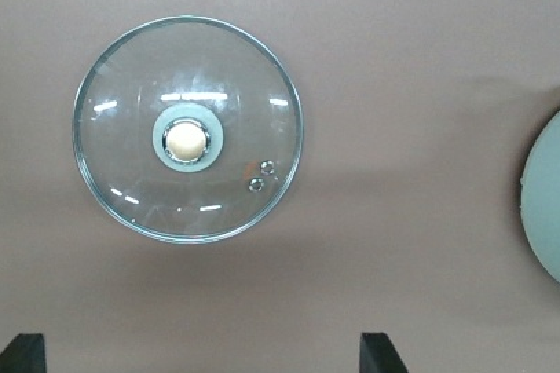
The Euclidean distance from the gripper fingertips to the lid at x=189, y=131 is 36.0 cm.
